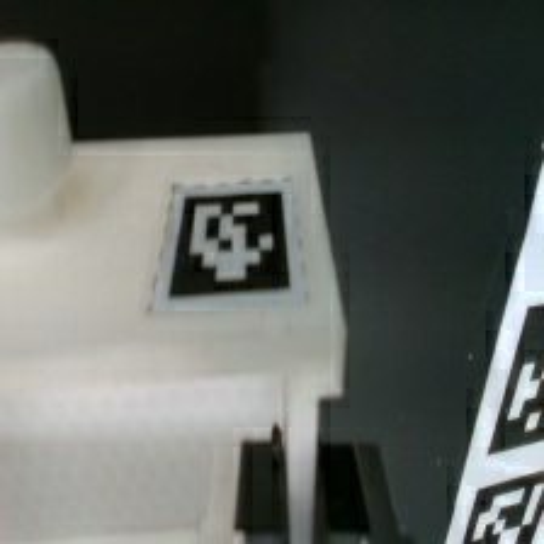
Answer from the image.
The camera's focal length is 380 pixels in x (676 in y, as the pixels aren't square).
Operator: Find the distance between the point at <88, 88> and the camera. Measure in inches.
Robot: About 3.8 in.
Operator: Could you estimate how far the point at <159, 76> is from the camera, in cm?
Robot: 9.9 cm from the camera.
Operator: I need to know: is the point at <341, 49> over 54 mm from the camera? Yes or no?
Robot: Yes.
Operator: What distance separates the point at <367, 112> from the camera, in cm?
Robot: Around 11.5 cm.
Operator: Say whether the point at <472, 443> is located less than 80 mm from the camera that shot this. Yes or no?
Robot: No.
